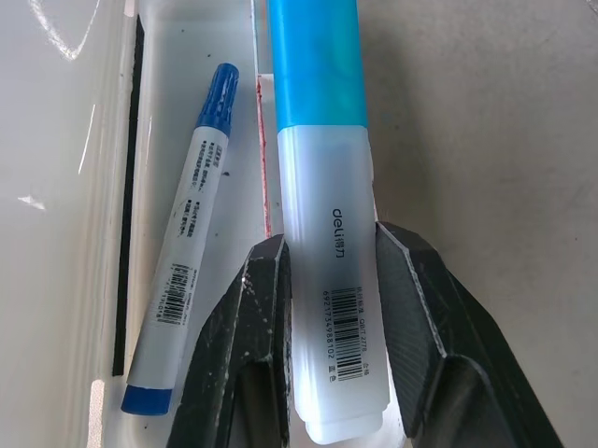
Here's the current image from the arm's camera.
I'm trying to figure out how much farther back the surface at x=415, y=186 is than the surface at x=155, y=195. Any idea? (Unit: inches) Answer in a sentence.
Relative to the surface at x=155, y=195, the surface at x=415, y=186 is further back by 0.8 inches.
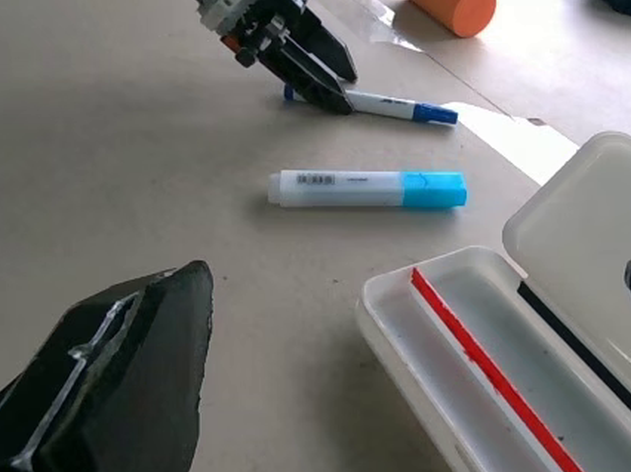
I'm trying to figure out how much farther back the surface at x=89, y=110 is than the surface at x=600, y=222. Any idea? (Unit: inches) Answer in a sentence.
Relative to the surface at x=600, y=222, the surface at x=89, y=110 is further back by 5.7 inches.
